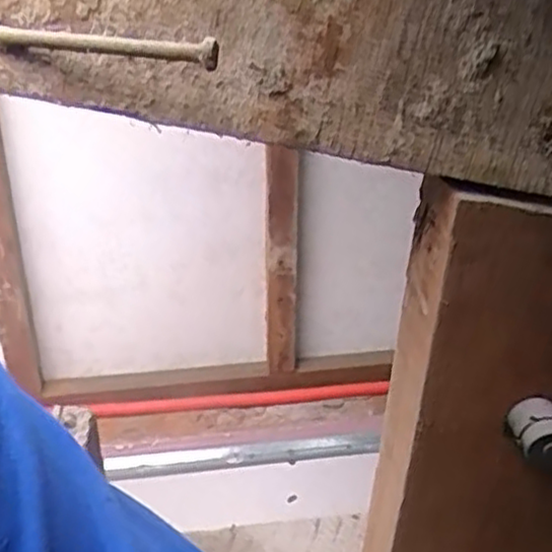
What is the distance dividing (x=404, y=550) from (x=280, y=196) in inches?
30.41

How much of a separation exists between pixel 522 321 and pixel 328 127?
0.428 ft

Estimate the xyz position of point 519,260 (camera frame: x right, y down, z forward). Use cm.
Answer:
(10.3, -0.7, 30.5)

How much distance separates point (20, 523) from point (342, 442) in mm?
1129

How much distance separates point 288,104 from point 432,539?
255mm

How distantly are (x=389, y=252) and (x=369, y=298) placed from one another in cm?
14.1

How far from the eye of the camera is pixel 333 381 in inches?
50.32

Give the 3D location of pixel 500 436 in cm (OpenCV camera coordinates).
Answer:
(11.2, 8.0, 35.8)

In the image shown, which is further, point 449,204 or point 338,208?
point 338,208

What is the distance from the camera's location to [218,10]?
24.8cm

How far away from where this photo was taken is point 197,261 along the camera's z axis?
121.3 centimetres

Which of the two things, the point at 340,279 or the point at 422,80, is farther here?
the point at 340,279

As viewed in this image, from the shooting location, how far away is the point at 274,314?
122.1 cm

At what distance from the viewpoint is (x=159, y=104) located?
0.257 m

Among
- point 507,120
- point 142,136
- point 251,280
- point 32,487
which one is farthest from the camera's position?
point 251,280

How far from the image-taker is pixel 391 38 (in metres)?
0.259

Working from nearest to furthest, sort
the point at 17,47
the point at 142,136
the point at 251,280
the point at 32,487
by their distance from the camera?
the point at 32,487 → the point at 17,47 → the point at 142,136 → the point at 251,280

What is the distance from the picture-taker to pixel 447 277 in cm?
30.8

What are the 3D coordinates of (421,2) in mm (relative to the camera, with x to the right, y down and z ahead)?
(51, -96, 254)

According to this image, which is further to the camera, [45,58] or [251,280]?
[251,280]

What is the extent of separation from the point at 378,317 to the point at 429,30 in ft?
3.342

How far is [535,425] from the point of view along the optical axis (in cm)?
33.7

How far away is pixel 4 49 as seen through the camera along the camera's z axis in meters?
0.243
